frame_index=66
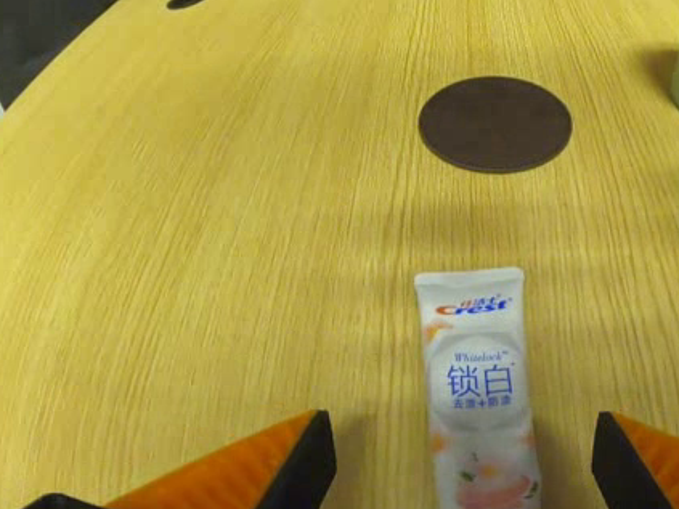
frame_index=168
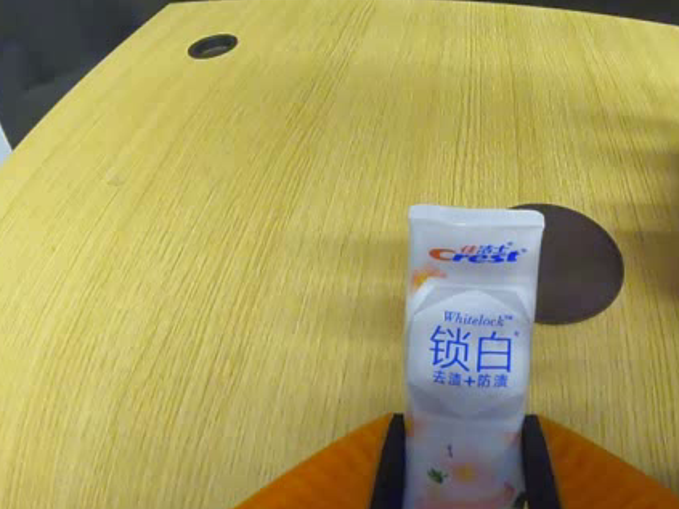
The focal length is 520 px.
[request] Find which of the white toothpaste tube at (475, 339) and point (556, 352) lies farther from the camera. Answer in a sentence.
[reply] My answer is point (556, 352).
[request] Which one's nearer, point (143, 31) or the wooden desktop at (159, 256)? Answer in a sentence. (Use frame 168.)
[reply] The wooden desktop at (159, 256) is closer to the camera.
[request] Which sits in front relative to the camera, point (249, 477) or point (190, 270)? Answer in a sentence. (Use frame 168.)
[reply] Point (249, 477) is nearer the lens.
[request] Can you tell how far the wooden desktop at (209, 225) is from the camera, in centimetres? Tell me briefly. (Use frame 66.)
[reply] About 29.1 centimeters from the camera.
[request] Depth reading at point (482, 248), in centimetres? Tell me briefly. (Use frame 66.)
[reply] Around 24.2 centimeters.
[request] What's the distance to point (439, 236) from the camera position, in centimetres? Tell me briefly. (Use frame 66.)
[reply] Looks like 25.2 centimeters.
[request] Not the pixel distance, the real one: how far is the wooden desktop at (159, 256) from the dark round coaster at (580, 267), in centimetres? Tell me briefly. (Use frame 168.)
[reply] Roughly 27.9 centimeters.
